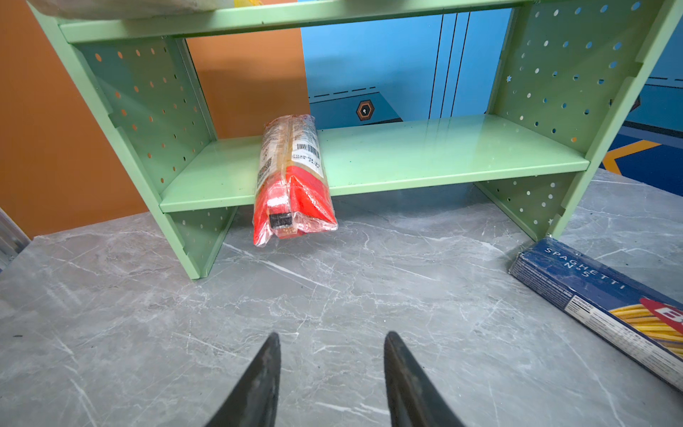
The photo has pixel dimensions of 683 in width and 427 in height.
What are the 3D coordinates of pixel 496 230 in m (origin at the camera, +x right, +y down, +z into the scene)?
(0.257, 0.032, 0.376)

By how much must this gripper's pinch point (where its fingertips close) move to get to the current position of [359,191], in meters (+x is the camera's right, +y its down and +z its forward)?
(0.030, -0.070, 0.175)

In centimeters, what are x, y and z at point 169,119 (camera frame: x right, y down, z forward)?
(-21.5, -11.1, 31.4)

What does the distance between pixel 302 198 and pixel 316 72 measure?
1.323 feet

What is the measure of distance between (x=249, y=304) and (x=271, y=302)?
0.092ft

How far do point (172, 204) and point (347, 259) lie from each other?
0.23 meters

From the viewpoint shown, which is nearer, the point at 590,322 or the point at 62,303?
the point at 590,322

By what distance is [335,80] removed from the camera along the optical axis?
1.710 feet

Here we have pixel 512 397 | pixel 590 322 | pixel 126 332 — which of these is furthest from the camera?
pixel 126 332

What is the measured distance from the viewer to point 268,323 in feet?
0.93

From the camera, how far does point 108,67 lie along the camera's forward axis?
0.23 m

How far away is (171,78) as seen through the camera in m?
0.33

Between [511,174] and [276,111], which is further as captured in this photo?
[276,111]

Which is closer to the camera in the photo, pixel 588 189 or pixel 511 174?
pixel 511 174

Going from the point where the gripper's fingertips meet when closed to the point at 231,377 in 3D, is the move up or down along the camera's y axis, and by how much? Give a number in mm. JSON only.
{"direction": "down", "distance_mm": 107}

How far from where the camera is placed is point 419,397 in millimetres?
64

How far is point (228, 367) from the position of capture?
24.8 cm

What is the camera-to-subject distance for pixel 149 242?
1.372 ft

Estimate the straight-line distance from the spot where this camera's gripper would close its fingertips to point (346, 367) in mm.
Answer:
175

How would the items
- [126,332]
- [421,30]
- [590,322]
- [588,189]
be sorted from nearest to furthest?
[590,322], [126,332], [588,189], [421,30]

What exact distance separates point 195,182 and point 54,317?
0.25 m

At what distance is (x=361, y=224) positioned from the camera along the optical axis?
41.2cm

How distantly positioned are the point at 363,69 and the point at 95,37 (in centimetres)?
45.8

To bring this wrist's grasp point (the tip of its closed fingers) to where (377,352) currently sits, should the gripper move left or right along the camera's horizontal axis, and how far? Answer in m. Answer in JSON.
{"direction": "right", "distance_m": 0.046}

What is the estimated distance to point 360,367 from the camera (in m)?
0.24

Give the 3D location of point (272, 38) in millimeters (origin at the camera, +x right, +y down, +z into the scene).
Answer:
(-114, -298, 447)

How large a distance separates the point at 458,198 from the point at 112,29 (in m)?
0.50
